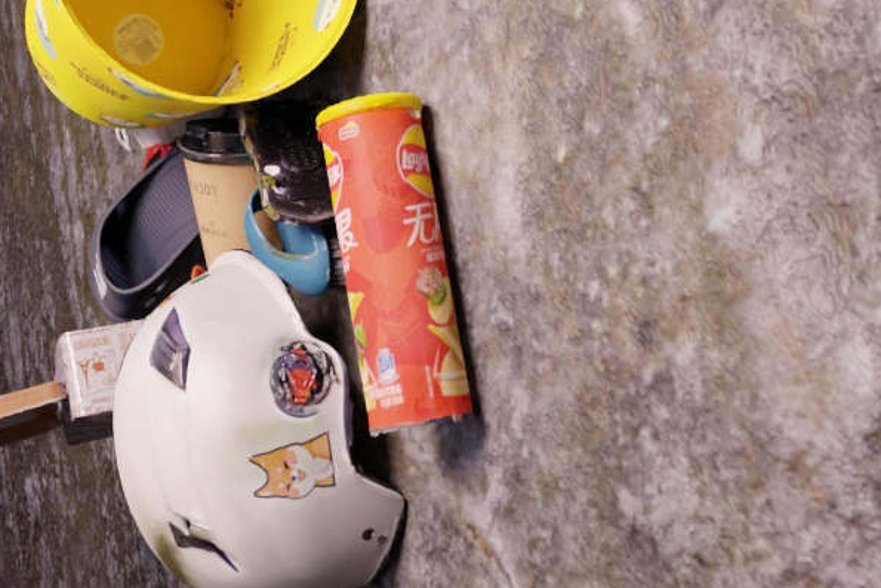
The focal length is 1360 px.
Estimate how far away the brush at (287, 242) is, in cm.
100.9
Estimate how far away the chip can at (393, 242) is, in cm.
89.4
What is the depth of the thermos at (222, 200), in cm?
110.9
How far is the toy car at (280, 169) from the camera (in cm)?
99.7
